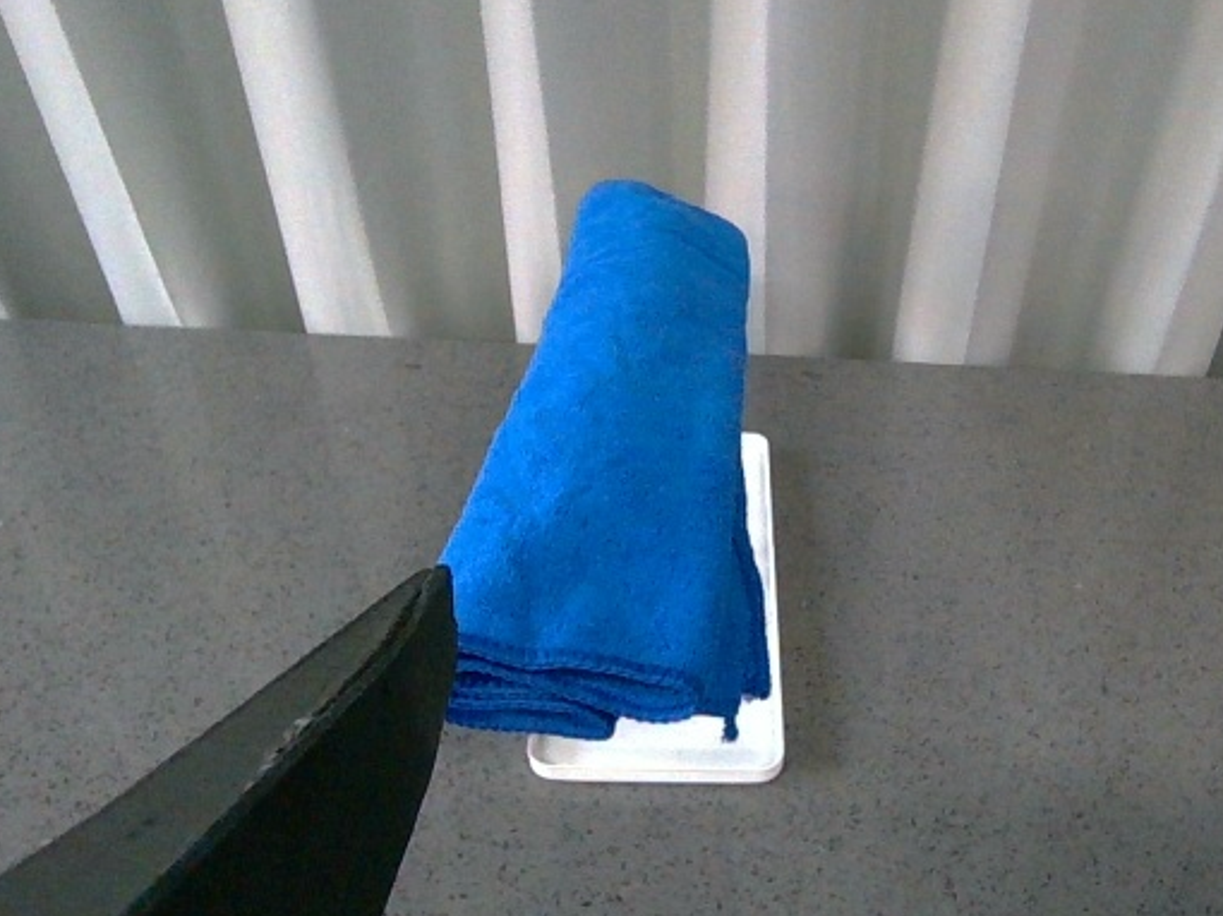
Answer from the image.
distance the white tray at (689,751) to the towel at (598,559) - 135mm
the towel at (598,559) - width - 96mm
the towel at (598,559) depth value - 316mm
